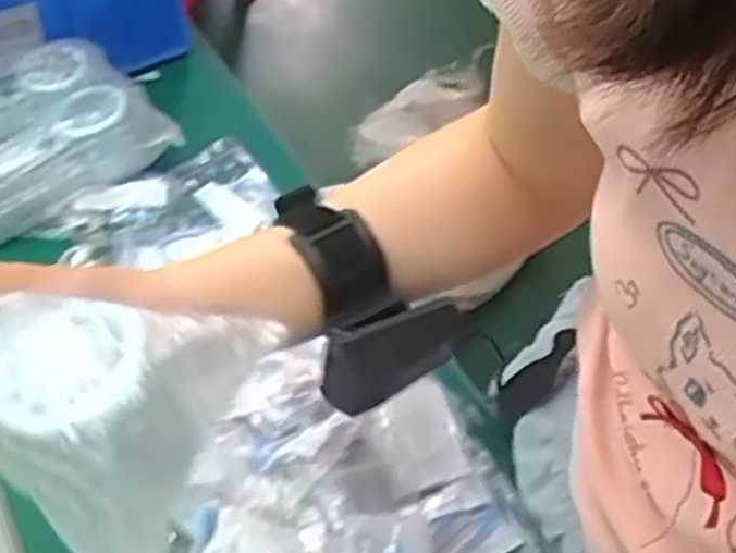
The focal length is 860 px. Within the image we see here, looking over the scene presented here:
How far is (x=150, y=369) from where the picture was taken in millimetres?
283

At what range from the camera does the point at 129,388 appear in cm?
28.2

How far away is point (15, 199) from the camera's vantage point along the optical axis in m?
0.626

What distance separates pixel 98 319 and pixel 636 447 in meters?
0.209

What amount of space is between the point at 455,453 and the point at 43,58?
45.3 centimetres

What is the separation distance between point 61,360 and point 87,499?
0.156ft

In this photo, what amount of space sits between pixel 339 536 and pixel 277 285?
0.173m

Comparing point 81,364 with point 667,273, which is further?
point 81,364

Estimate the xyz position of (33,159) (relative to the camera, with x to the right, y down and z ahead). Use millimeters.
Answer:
(-253, -88, 635)

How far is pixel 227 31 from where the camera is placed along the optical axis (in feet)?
6.893

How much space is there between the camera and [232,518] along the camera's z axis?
0.494 m

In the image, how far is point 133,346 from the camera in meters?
0.293

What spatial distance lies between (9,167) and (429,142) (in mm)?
366

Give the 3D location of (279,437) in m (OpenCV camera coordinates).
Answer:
(-0.053, 0.094, 0.515)

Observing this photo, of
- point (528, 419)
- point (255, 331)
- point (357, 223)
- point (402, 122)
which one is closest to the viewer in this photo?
point (255, 331)

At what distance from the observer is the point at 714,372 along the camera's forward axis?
238 millimetres

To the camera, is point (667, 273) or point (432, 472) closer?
point (667, 273)

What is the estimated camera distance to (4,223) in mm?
636

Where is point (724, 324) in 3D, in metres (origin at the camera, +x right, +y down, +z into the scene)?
(0.093, 0.012, 0.230)

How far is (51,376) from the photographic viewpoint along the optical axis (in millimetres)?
289

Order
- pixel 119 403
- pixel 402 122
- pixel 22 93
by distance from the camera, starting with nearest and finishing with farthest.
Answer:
1. pixel 119 403
2. pixel 22 93
3. pixel 402 122

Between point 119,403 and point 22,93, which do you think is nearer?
point 119,403

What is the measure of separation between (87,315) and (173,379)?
0.146 feet
